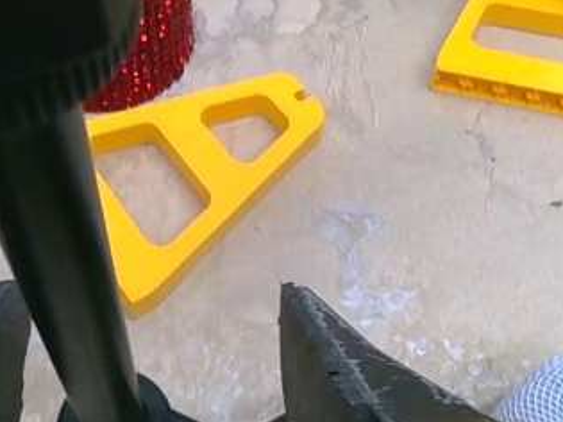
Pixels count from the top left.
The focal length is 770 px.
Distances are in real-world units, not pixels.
Please compute the straight-line distance between the spot at <560, 347> and the spot at <367, 251>.
=> ~83 millimetres
Check which of the spot at <134, 84> and the spot at <456, 197> is farther from the camera.
=> The spot at <456, 197>
How far does the camera sit from the spot at <367, 251>?
=> ~335 millimetres
How much is the distance from the spot at <31, 210> to the spot at <267, 292>?
=> ~262 millimetres
